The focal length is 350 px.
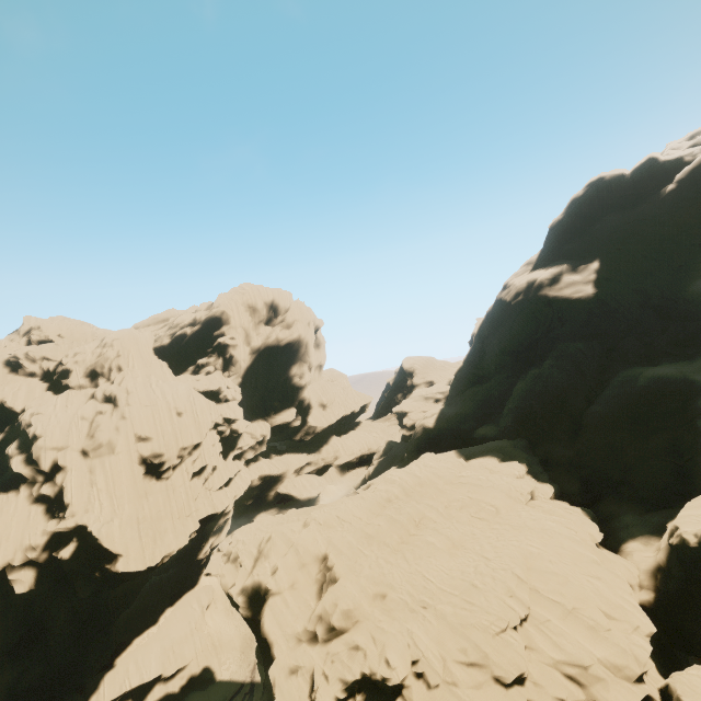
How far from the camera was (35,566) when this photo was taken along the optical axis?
117 feet

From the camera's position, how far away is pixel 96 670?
37.7 meters

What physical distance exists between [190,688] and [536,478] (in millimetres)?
45954

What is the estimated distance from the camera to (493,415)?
44281 millimetres

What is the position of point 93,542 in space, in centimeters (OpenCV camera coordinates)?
(-2590, 1938, 3534)

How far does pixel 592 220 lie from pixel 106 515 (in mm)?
68118

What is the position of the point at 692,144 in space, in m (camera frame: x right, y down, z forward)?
(46.72, -28.18, 47.84)

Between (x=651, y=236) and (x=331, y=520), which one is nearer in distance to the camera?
(x=331, y=520)

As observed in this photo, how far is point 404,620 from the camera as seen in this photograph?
20.4 metres

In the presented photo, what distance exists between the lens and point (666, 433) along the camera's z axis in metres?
28.4

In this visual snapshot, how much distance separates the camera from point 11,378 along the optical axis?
54.6 m

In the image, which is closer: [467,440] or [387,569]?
[387,569]

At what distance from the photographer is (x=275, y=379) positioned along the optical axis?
7744 cm

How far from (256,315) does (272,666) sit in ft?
192

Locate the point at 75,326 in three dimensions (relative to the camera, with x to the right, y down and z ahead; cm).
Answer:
(-5413, -463, 6888)

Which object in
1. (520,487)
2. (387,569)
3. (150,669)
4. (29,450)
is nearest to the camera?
(387,569)

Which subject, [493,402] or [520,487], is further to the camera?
[493,402]

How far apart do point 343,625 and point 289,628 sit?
4.18m

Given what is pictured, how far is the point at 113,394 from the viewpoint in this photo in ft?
161

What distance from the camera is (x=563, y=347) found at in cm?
3866

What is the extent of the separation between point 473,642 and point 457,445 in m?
27.6

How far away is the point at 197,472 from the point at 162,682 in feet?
76.1

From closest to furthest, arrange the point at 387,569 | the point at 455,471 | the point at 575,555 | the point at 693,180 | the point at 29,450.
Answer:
1. the point at 575,555
2. the point at 387,569
3. the point at 455,471
4. the point at 693,180
5. the point at 29,450
